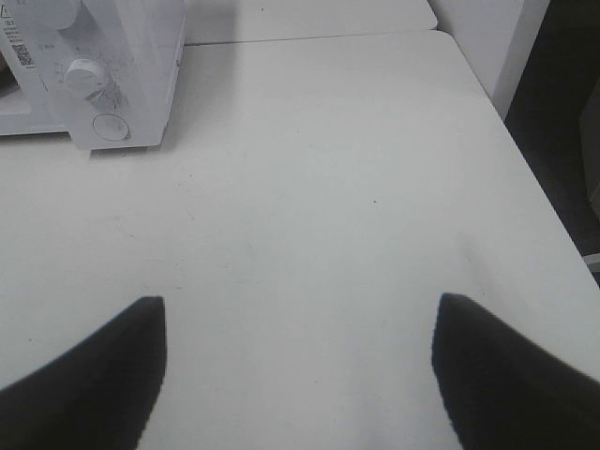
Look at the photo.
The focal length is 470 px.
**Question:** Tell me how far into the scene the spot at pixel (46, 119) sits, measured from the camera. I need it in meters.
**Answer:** 0.491 meters

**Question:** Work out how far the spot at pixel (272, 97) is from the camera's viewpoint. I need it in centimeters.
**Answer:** 60.4 centimeters

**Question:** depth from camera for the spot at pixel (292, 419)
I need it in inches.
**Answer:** 13.4 inches

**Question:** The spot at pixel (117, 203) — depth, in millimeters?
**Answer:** 487 millimeters

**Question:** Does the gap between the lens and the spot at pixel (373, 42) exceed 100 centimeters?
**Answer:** no

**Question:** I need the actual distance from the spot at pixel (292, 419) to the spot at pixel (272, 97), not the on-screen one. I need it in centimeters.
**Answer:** 39.8 centimeters

